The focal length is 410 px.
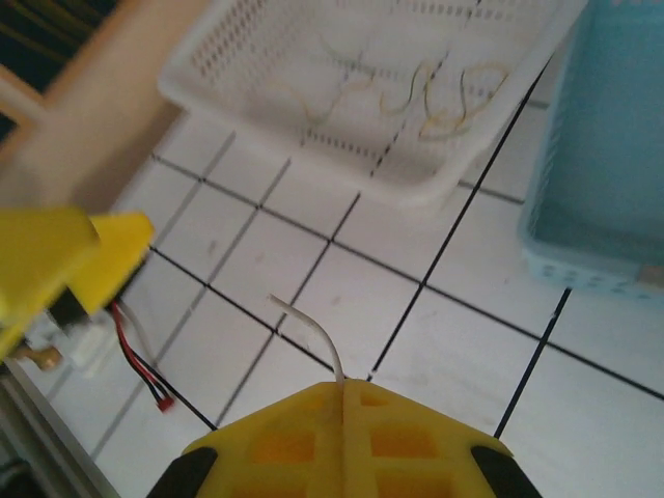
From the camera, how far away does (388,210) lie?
38.6cm

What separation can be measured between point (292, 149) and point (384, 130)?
141mm

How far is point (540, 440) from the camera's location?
275 millimetres

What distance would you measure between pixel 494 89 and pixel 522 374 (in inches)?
10.25

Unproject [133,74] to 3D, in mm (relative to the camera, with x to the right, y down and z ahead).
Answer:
(-272, -245, 556)

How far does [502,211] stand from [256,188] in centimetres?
25.6

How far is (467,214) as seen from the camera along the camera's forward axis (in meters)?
0.357

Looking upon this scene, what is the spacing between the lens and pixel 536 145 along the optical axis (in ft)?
1.173

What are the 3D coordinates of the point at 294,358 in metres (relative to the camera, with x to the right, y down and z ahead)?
(-0.033, 0.093, 0.362)

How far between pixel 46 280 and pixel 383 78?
0.406 meters

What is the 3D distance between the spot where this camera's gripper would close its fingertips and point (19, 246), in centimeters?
10.3

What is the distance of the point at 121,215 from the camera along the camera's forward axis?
8.91 inches

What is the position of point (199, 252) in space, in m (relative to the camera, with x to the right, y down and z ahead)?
(-0.145, -0.001, 0.450)

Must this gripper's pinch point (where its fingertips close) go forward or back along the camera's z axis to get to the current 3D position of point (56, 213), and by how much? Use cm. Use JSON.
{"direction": "forward", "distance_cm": 3.6}

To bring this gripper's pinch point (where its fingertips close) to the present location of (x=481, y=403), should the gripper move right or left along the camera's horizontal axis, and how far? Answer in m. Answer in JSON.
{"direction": "right", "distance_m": 0.107}

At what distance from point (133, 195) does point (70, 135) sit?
114 mm

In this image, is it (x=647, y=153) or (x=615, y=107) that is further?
(x=615, y=107)

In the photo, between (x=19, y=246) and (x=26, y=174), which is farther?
(x=26, y=174)

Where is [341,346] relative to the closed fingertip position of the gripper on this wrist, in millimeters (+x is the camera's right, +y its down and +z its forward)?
(7, 45, 257)

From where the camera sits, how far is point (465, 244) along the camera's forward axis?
0.347 metres

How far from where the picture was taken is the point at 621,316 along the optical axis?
286 millimetres

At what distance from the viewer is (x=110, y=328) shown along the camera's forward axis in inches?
17.09

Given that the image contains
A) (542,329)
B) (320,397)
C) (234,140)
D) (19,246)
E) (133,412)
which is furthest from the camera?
(234,140)

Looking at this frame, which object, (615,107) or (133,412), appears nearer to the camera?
(615,107)

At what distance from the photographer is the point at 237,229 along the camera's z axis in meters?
0.443

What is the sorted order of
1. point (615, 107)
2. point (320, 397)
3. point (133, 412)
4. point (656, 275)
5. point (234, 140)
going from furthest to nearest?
1. point (234, 140)
2. point (133, 412)
3. point (615, 107)
4. point (656, 275)
5. point (320, 397)

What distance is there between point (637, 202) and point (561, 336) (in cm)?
11.9
